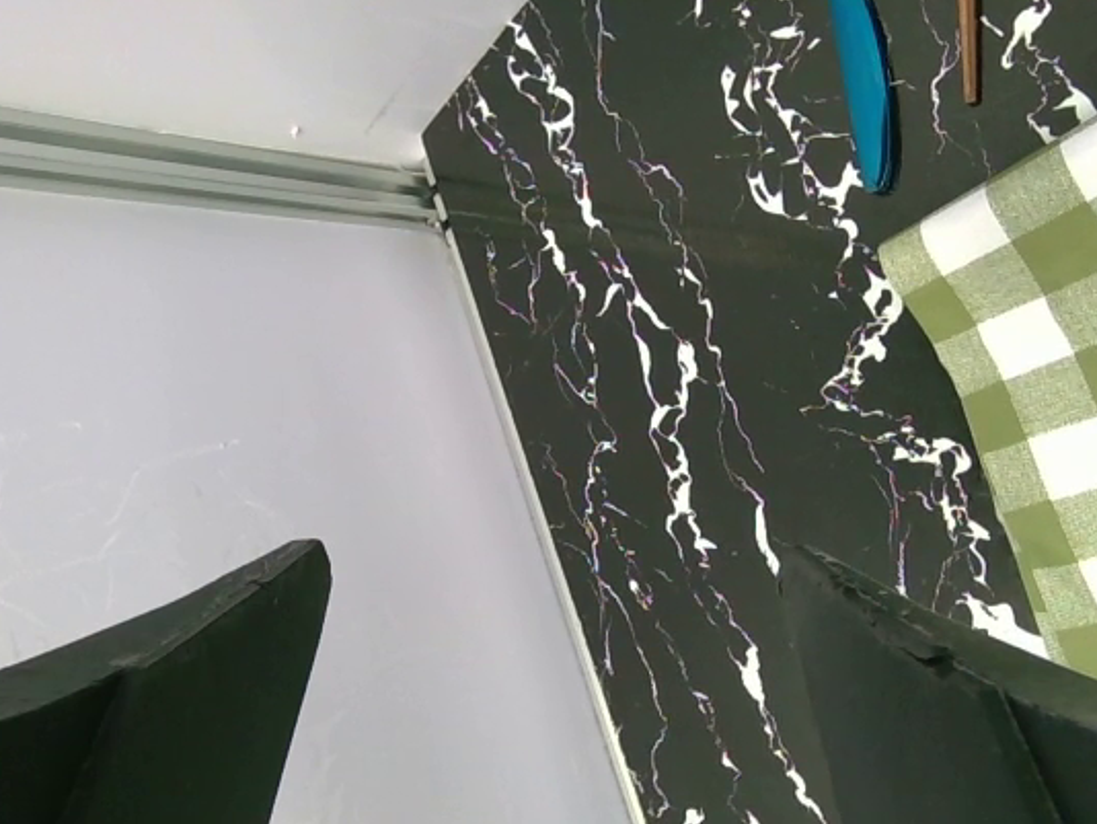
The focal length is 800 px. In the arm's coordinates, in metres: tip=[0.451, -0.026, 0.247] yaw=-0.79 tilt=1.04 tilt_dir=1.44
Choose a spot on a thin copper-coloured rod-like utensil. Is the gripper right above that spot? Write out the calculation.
Thin copper-coloured rod-like utensil: at (968, 19)
Where the gripper would land: (984, 463)
Offset right in the picture: about -0.017 m
Offset up in the picture: about 0.168 m
Picture right, in the arm's axes = (cos(yaw), sin(yaw)) = (cos(-0.79), sin(-0.79)) = (0.704, -0.710)
Picture up, in the arm's axes = (-sin(yaw), cos(yaw)) = (0.710, 0.704)
Move = offset right * picture right + offset up * picture up = -0.017 * (0.704, -0.710) + 0.168 * (0.710, 0.704) = (0.107, 0.130) m
New position = tip + move = (0.451, -0.026) + (0.107, 0.130) = (0.558, 0.104) m
Distance to move = sqrt(0.107^2 + 0.130^2) = 0.168 m
Lined up (within 0.02 m)? 0.168 >= 0.02, so no
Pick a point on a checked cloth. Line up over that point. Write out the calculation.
Checked cloth: at (1061, 286)
Where the gripper would land: (984, 463)
Offset right in the picture: about 0.023 m
Offset up in the picture: about 0.066 m
Picture right, in the arm's axes = (cos(yaw), sin(yaw)) = (cos(-0.79), sin(-0.79)) = (0.704, -0.710)
Picture up, in the arm's axes = (-sin(yaw), cos(yaw)) = (0.710, 0.704)
Move = offset right * picture right + offset up * picture up = 0.023 * (0.704, -0.710) + 0.066 * (0.710, 0.704) = (0.063, 0.030) m
New position = tip + move = (0.451, -0.026) + (0.063, 0.030) = (0.514, 0.004) m
Distance to move = sqrt(0.063^2 + 0.030^2) = 0.070 m
Lined up already (within 0.02 m)? 0.070 >= 0.02, so no
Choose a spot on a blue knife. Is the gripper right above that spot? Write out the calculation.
Blue knife: at (863, 64)
Where the gripper would land: (984, 463)
Offset right in the picture: about -0.057 m
Offset up in the picture: about 0.160 m
Picture right, in the arm's axes = (cos(yaw), sin(yaw)) = (cos(-0.79), sin(-0.79)) = (0.704, -0.710)
Picture up, in the arm's axes = (-sin(yaw), cos(yaw)) = (0.710, 0.704)
Move = offset right * picture right + offset up * picture up = -0.057 * (0.704, -0.710) + 0.160 * (0.710, 0.704) = (0.073, 0.153) m
New position = tip + move = (0.451, -0.026) + (0.073, 0.153) = (0.524, 0.127) m
Distance to move = sqrt(0.073^2 + 0.153^2) = 0.170 m
Lined up (within 0.02 m)? 0.170 >= 0.02, so no
